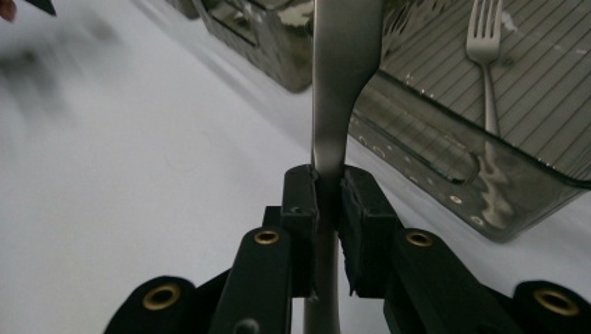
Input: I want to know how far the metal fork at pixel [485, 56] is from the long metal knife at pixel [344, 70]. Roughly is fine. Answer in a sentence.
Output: My estimate is 20 centimeters.
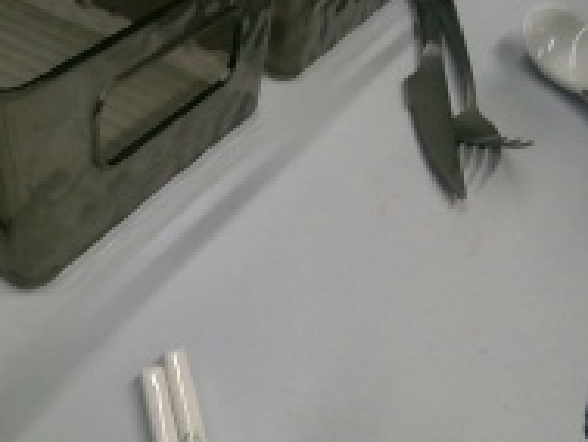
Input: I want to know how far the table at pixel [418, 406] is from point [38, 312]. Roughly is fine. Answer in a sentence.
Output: My estimate is 13 centimeters.
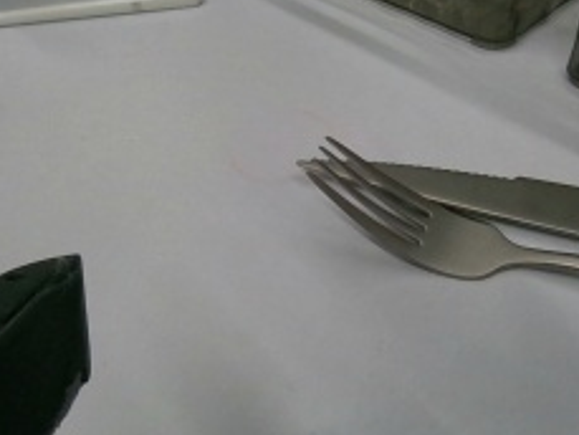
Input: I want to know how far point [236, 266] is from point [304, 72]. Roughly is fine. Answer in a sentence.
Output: My estimate is 10 centimeters.
